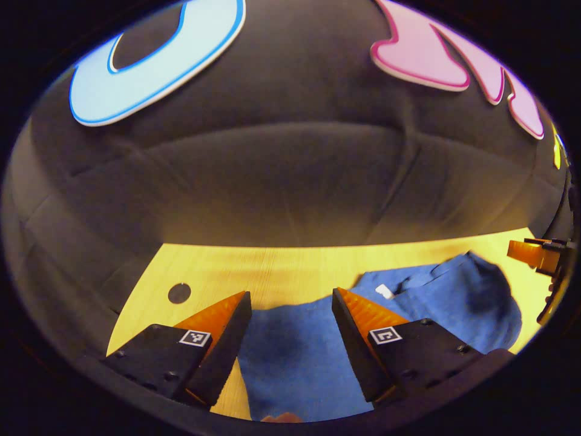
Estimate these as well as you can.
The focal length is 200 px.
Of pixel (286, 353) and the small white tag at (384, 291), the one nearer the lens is pixel (286, 353).
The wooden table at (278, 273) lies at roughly 502 mm from the camera.
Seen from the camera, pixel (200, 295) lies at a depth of 460 mm.
